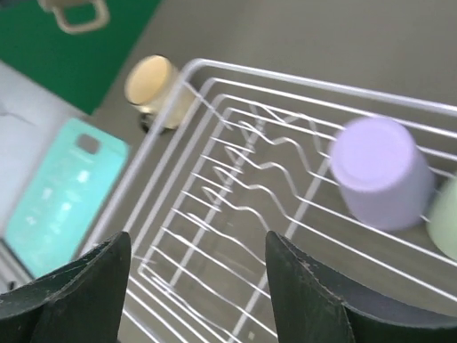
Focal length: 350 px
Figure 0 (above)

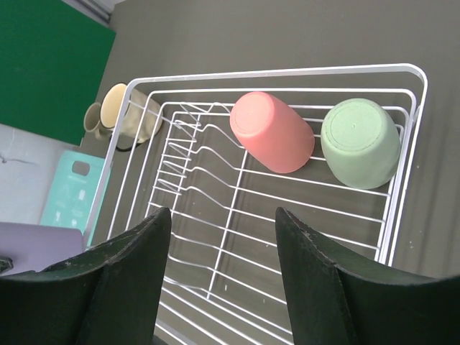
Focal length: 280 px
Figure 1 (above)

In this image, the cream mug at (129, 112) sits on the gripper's left.
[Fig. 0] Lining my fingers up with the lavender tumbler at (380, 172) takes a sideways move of 13.2cm to the right.
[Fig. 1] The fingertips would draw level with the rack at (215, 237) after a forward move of 12.5cm.
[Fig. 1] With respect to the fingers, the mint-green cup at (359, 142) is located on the right.
